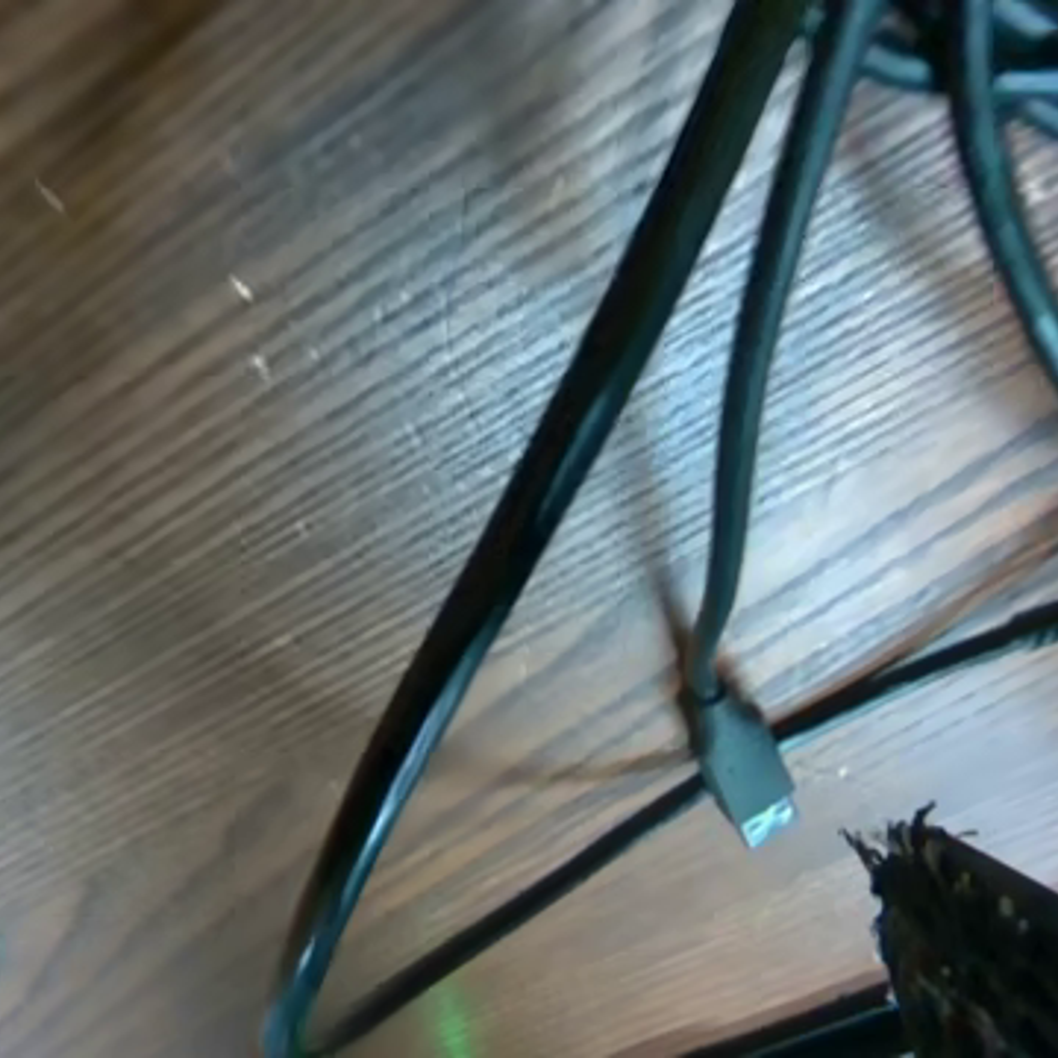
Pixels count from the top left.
The plug seen at x=733, y=739 is approximately 1.4 centimetres in width.
The camera is separated from the plug seen at x=733, y=739 by 17.6 centimetres.
